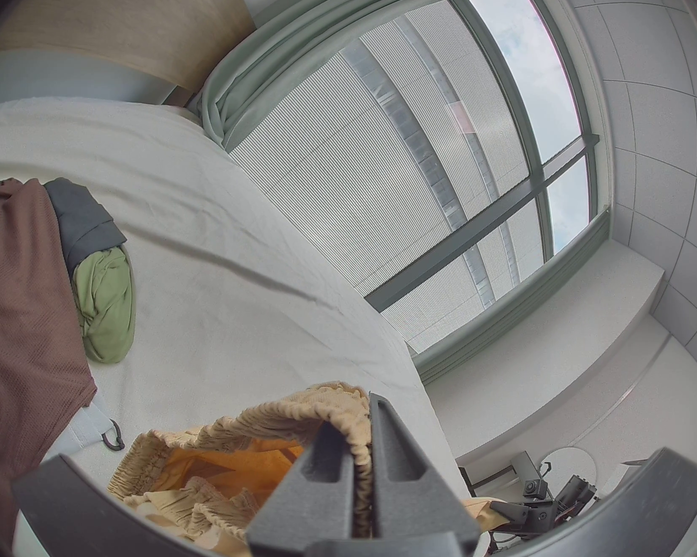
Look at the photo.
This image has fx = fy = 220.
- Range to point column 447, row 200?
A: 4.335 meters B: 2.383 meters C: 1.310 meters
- C
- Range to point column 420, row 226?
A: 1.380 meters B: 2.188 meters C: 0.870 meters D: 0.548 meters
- A
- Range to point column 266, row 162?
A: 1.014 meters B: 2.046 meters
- A
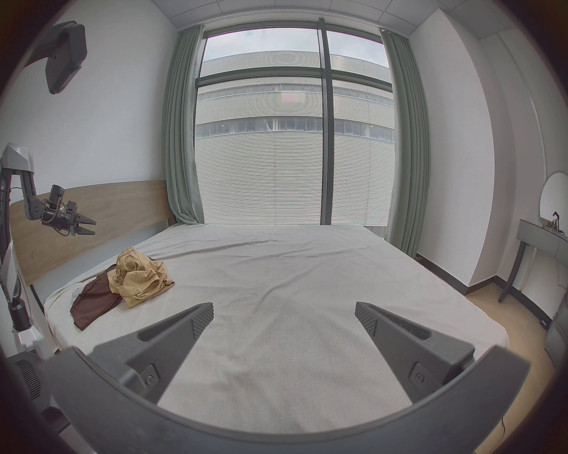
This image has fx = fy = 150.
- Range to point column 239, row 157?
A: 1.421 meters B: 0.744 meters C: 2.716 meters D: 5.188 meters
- A
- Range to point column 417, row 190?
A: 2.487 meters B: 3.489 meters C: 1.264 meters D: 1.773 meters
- C
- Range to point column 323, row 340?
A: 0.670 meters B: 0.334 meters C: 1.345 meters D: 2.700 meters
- B
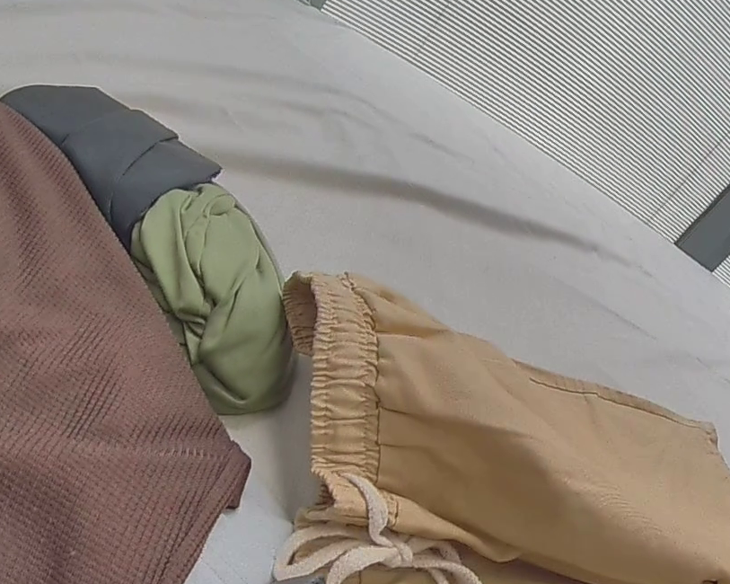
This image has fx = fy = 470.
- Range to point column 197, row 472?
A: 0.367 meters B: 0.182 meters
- B
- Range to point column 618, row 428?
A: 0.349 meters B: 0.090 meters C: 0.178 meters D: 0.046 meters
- A
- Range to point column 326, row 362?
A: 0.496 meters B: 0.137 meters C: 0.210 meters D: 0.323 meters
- C
